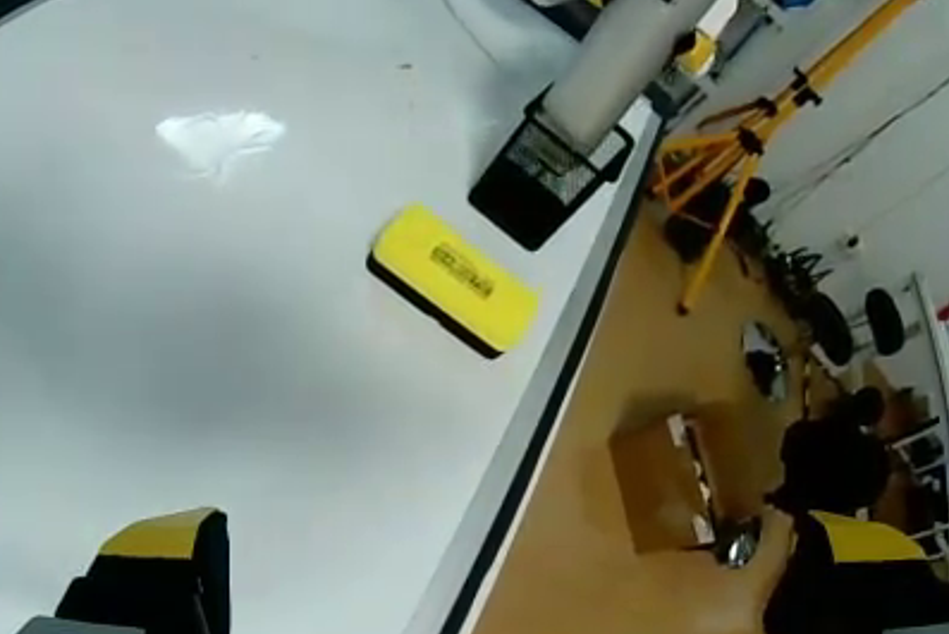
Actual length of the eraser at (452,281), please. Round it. 4 in
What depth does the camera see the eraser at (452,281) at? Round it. 12 in
